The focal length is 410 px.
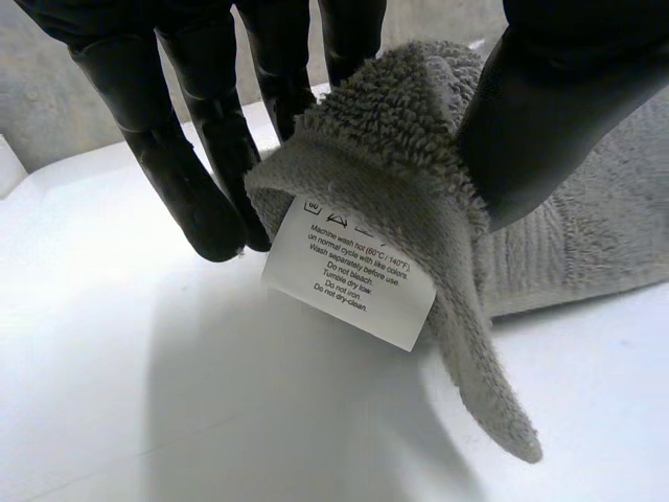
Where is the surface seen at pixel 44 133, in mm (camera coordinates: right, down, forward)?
(-394, -164, 550)

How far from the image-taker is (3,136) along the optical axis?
0.53 m

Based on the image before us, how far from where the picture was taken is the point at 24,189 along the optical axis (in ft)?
1.55

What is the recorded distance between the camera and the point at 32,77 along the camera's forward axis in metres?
0.52

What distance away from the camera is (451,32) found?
645 millimetres

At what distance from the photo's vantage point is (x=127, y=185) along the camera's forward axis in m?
0.38

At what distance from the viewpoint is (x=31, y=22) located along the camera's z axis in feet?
1.62

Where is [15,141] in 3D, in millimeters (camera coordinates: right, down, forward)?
(-429, -151, 544)

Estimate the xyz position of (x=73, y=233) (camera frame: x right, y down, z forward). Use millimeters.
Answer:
(-206, -16, 320)

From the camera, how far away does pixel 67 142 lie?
0.56m

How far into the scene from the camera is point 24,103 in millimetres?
529

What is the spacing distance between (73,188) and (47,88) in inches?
9.04

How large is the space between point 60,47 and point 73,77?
0.117 feet

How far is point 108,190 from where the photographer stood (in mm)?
378

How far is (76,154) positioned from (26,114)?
0.07 metres
